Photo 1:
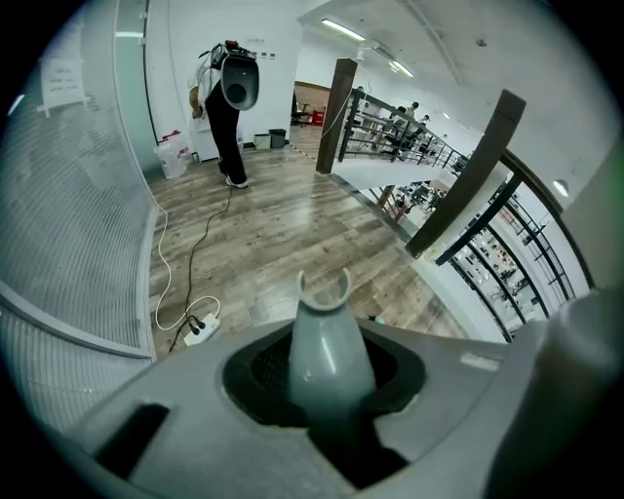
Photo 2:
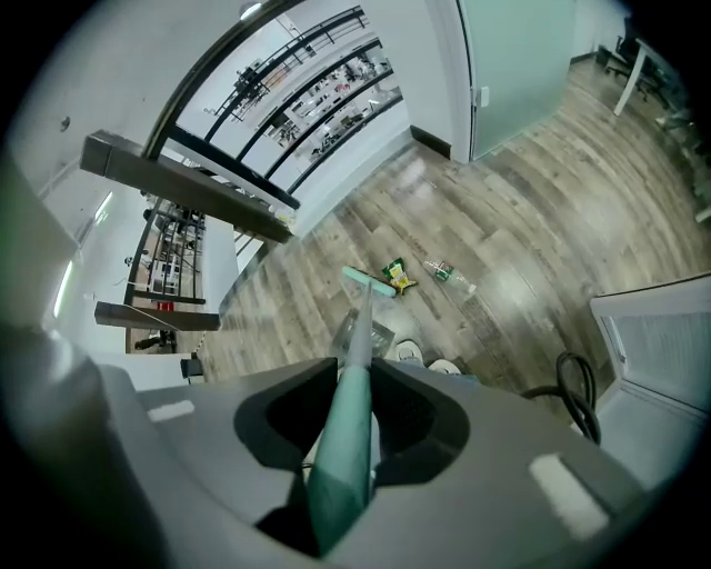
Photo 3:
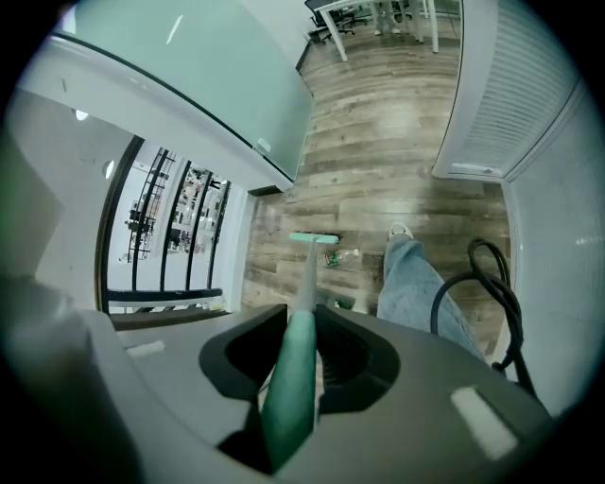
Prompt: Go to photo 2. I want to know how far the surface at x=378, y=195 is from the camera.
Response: It's about 92 cm away.

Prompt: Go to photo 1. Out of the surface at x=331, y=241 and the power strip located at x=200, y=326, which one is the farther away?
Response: The surface at x=331, y=241 is farther.

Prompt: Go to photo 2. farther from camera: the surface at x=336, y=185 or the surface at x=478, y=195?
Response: It's the surface at x=336, y=185.

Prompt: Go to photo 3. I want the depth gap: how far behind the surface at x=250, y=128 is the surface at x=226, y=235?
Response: By about 55 cm.

